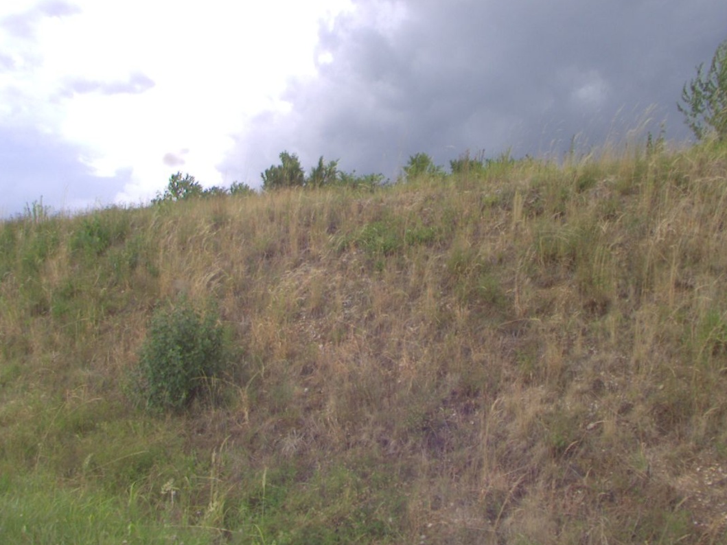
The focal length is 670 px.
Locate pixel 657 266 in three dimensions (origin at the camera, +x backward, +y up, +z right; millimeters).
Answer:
(-6784, 50, 2904)

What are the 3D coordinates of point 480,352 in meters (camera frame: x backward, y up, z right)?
(-6.65, -0.76, 1.14)

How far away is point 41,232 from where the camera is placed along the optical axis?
1440 cm

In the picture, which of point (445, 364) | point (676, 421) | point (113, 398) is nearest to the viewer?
point (676, 421)

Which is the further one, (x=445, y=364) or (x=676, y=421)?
(x=445, y=364)

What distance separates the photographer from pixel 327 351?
7416mm

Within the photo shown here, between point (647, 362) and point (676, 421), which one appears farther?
point (647, 362)

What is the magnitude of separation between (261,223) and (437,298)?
421 centimetres

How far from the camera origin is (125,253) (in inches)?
450

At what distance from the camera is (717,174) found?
817 cm

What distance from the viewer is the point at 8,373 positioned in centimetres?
912

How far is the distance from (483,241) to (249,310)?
3.16m

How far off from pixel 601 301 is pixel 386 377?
2238mm

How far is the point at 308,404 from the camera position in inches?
272

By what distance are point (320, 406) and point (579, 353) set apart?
2564 mm

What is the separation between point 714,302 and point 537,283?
1758 mm

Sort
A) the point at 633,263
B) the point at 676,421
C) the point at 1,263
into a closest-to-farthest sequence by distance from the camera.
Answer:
the point at 676,421 → the point at 633,263 → the point at 1,263

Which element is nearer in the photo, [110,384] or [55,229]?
[110,384]

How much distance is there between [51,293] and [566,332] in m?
8.76

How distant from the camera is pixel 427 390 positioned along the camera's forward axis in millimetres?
6382

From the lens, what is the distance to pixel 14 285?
41.3 feet

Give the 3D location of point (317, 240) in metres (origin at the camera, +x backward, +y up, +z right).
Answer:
(-9.67, 0.44, -0.66)

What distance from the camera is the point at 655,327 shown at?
6.28 m
